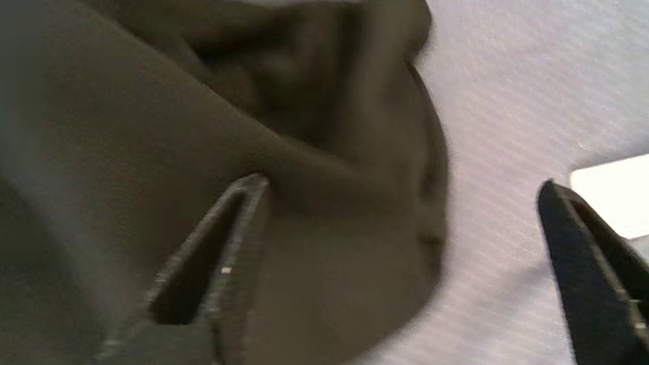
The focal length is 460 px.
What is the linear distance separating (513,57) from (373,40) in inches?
4.20

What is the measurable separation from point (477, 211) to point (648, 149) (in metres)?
0.131

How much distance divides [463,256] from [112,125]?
7.52 inches

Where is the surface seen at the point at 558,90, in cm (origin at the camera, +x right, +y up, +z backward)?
(15.0, 5.9, -28.6)

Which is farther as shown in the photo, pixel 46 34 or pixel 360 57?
pixel 360 57

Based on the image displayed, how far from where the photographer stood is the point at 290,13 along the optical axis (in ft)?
0.826

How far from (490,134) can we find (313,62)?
117 mm

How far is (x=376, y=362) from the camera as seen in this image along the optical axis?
0.242 meters

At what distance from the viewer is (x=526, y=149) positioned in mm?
278

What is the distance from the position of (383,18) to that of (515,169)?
0.120 metres

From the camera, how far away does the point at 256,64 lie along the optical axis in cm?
23.7

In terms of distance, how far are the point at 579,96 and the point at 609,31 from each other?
0.053m

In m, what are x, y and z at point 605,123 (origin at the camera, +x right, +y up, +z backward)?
(0.183, 0.039, -0.286)

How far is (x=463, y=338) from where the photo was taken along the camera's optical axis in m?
0.250

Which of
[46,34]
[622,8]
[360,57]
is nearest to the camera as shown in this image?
[46,34]

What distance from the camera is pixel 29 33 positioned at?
151mm

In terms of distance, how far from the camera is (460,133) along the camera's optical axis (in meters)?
0.273

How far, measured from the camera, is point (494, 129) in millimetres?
277

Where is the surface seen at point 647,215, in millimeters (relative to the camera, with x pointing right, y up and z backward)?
(209, -21, -278)

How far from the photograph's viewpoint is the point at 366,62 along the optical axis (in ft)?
0.763

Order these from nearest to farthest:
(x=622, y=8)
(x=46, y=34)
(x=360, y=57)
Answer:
(x=46, y=34), (x=360, y=57), (x=622, y=8)

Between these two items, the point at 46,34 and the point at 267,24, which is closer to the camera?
the point at 46,34

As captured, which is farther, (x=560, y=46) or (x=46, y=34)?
(x=560, y=46)
